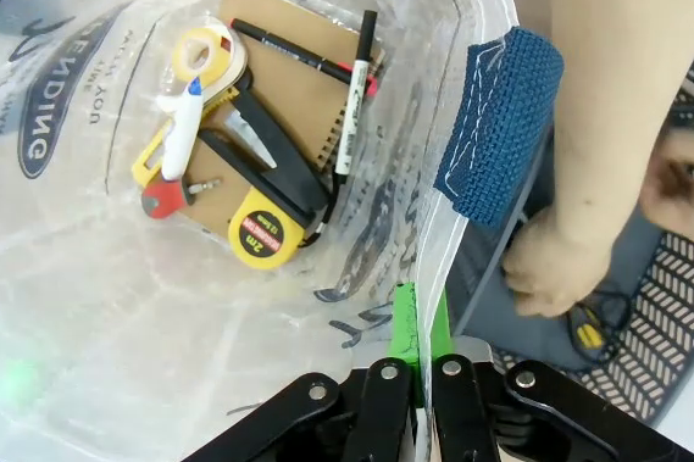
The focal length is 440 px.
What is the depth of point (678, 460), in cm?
6.4
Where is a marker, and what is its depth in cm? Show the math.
Position in the image: (370, 17)
Endpoints: (341, 175), (371, 11)
Size in the image = √((371 - 341)² + (175 - 11)²) = 167 px
Actual size ≈ 10.6 cm
Depth = focal length · actual size / size in the image = 440 · 10.6 / 167 = 27.9 cm
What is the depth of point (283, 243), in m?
0.29
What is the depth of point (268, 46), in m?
0.28
